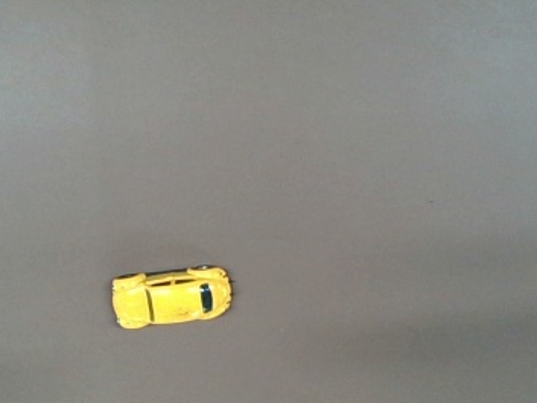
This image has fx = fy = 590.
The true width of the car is 0.045 metres.
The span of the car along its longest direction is 0.106 metres.
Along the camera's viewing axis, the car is 0.512 metres out.
